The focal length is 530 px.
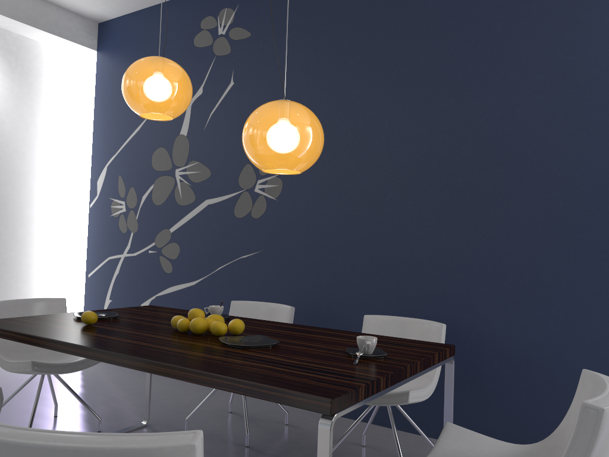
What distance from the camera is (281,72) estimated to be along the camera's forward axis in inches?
167

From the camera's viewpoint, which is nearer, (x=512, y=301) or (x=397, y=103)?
(x=512, y=301)

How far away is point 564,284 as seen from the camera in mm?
3039

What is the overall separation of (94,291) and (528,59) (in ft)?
14.7

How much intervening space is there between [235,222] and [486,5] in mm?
2457

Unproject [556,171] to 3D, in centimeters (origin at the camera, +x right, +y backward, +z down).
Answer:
(148, -309, -34)

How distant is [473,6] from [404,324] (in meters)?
2.08

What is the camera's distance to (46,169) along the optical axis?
5.44 meters

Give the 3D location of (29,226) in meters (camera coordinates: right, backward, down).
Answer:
(-2.76, -5.30, -0.02)

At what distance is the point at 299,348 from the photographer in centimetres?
219

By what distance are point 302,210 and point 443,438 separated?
2.31 metres

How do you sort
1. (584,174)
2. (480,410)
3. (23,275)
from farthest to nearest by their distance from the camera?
(23,275) > (480,410) > (584,174)

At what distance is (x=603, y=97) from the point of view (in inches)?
117

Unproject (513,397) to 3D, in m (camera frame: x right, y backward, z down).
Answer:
(1.25, -3.16, 1.01)

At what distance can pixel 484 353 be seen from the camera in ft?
10.7

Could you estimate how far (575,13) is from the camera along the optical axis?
308 centimetres

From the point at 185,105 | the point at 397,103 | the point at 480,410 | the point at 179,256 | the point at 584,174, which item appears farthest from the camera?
the point at 179,256

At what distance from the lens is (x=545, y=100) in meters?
3.15

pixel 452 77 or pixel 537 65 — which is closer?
pixel 537 65

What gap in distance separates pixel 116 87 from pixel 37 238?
1.74 metres

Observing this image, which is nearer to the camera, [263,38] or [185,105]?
[185,105]

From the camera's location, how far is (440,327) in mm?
2985

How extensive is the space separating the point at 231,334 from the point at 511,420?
1847 millimetres
